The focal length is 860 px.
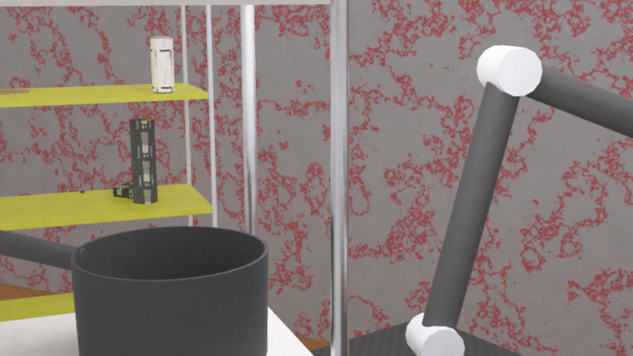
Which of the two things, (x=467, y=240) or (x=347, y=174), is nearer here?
(x=347, y=174)

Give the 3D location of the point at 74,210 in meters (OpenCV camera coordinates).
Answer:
(-0.584, 0.079, 2.079)

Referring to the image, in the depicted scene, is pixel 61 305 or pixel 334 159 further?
pixel 61 305

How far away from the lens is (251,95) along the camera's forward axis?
2.906ft

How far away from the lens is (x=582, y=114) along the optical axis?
1.104 meters

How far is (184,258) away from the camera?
32.91 inches

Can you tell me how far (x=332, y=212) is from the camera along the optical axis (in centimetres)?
67.0

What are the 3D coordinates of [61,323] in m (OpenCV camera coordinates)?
(-0.249, 0.142, 0.841)

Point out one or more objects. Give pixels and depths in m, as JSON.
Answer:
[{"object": "pot", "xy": [162, 305], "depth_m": 0.672}]

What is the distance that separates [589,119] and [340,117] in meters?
0.569

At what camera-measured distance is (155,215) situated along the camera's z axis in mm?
2052

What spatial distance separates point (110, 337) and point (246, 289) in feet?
0.377

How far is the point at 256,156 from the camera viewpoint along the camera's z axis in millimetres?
902

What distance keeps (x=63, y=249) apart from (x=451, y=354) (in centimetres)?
55.8

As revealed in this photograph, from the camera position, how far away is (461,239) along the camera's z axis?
1.098 meters

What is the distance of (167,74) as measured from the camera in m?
2.037

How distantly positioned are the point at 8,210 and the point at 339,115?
64.00 inches

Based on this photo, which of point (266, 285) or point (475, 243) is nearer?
point (266, 285)
